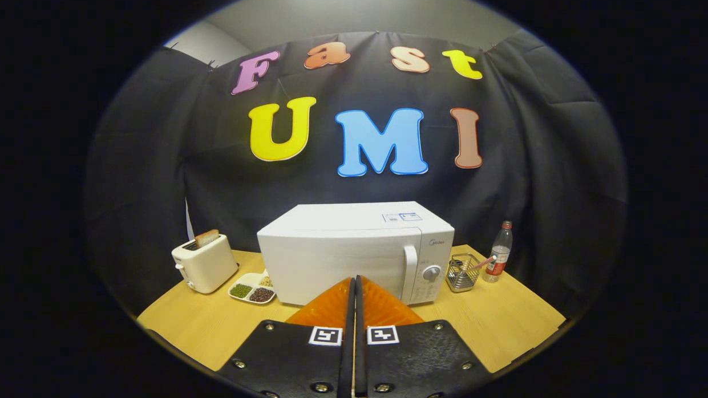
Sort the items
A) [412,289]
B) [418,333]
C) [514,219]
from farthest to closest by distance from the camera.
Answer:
[514,219] > [412,289] > [418,333]

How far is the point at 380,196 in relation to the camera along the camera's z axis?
2.337 ft

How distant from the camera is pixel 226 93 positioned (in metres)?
0.665

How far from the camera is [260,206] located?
0.731 metres

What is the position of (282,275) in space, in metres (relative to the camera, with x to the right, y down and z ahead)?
(-0.158, 0.189, 0.354)

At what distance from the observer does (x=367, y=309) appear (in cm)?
9.2

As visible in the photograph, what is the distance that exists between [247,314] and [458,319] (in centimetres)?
51.9

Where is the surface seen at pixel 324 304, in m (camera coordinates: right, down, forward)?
(-0.018, 0.075, 0.098)

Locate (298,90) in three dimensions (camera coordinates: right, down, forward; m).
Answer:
(-0.245, -0.549, 0.668)

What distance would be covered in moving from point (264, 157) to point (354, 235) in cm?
60.3

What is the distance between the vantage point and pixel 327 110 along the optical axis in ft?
2.212

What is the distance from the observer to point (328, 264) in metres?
0.341

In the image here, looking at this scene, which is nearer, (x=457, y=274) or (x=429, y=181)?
(x=457, y=274)

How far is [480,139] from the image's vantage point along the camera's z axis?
0.623m

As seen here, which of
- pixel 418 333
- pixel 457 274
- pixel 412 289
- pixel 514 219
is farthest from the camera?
pixel 514 219

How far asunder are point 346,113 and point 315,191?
0.380 metres

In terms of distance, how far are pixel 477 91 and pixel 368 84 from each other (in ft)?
1.697

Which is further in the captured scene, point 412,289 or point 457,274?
point 457,274

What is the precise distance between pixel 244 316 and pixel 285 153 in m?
0.673

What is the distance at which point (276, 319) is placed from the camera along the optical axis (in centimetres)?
32.9

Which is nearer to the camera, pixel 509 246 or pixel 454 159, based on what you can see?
pixel 509 246

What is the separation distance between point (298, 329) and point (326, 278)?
31.2 centimetres

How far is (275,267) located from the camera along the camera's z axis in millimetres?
350
